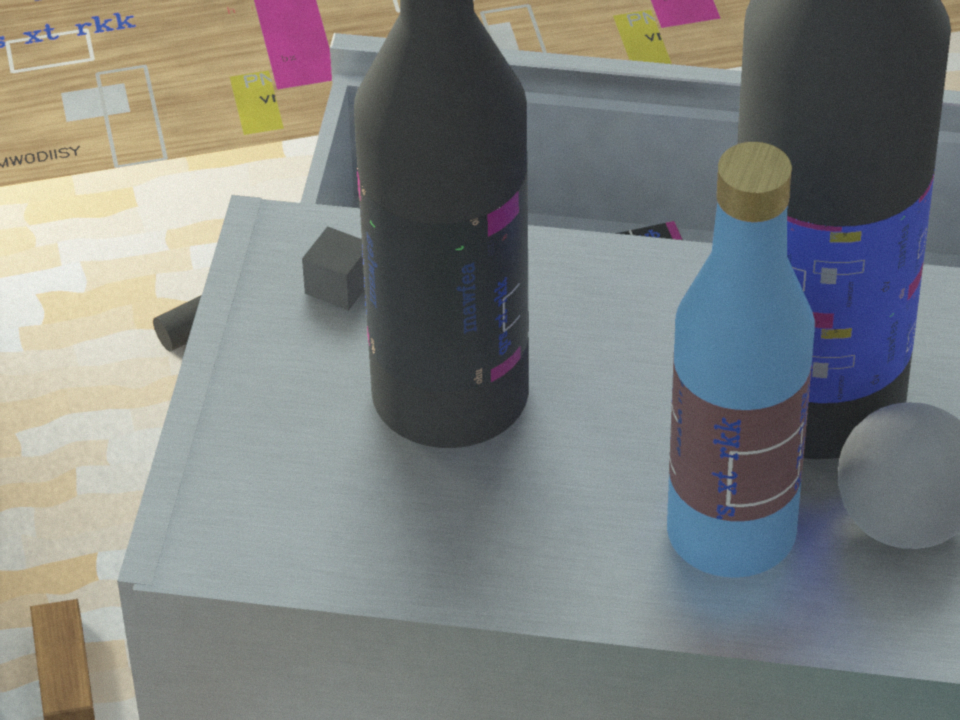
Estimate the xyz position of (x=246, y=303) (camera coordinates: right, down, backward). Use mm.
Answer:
(-115, -28, -1597)

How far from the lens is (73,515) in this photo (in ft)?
6.618

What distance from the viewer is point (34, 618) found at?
6.342 feet

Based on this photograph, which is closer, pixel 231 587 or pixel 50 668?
pixel 231 587

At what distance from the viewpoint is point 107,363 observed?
2104 mm

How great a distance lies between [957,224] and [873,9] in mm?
442

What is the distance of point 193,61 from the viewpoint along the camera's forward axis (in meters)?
3.200

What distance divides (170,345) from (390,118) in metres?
0.729

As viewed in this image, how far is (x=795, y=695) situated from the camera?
1457mm

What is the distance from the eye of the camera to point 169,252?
7.123ft

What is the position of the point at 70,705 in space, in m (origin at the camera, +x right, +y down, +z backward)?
(-0.239, 0.202, -1.889)

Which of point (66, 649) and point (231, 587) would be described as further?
point (66, 649)

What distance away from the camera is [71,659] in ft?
6.273

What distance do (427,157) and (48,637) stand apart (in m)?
0.632

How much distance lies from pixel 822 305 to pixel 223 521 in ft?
0.969

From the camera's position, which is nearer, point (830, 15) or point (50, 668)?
point (830, 15)

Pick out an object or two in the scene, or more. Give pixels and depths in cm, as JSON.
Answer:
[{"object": "block", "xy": [334, 268], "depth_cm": 157.7}]

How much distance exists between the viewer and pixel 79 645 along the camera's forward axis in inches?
75.54
